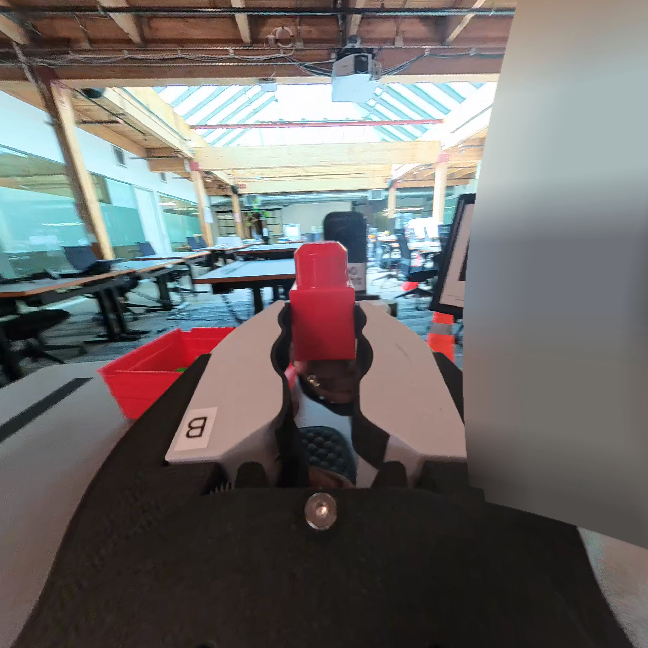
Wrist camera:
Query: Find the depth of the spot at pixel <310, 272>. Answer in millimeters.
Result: 129 mm
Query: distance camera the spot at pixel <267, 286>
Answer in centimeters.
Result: 184.4 cm
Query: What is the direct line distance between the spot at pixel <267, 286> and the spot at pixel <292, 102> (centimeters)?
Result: 463.4 cm
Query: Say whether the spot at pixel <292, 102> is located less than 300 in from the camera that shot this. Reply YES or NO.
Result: YES
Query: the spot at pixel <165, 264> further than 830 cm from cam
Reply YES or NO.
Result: NO
